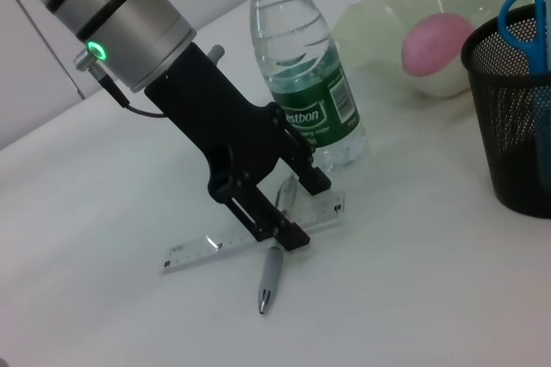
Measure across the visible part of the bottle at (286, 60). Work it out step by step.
Actual span: about 5.9 cm
Edge pixels: (259, 70), (335, 44)
Apparent span = sqrt((335 - 259)^2 + (70 - 44)^2) = 80 px
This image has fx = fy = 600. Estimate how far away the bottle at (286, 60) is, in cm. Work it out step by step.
Distance = focal length * actual span / apparent span = 600 * 5.9 / 80 = 44.2 cm
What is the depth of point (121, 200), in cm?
59.4
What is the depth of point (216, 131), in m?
0.373
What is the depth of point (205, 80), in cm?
36.3
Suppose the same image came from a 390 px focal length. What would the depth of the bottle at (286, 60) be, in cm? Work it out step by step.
Distance = focal length * actual span / apparent span = 390 * 5.9 / 80 = 28.8 cm
